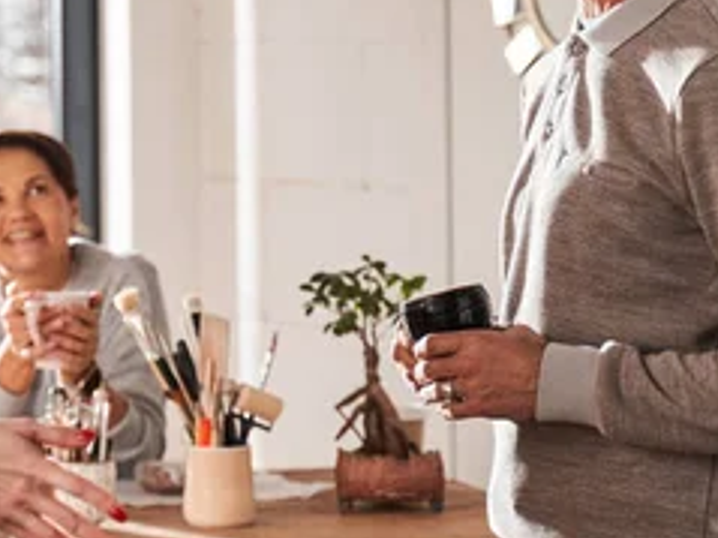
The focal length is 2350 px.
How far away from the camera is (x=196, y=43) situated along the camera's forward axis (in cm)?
468

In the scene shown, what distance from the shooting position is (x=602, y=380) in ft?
7.01

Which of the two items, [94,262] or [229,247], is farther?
[229,247]

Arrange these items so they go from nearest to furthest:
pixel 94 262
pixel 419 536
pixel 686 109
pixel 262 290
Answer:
pixel 686 109 < pixel 419 536 < pixel 94 262 < pixel 262 290

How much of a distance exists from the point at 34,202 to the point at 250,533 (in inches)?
36.4

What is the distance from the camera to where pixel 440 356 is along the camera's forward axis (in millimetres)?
2224

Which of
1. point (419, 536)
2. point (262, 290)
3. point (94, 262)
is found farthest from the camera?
point (262, 290)

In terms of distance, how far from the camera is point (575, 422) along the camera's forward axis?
2.17 meters

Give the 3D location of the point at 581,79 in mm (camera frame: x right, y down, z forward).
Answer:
(213, -181, 2255)

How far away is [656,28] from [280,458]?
2.47 meters

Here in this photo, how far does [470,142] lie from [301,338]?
560mm

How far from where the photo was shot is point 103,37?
4833mm

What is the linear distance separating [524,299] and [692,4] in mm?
325

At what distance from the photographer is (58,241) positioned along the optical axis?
3768 millimetres

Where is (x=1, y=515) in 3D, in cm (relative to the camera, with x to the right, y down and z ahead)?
(-25, 17, 166)

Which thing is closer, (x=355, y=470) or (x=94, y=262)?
(x=355, y=470)

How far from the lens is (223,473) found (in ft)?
9.99

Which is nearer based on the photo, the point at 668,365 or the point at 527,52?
the point at 668,365

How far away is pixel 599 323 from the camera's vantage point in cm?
220

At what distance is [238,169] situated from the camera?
4.62m

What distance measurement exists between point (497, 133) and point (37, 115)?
116 cm

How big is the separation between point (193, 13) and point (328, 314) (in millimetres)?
713

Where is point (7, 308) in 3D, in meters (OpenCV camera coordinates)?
(-0.50, 0.06, 3.36)
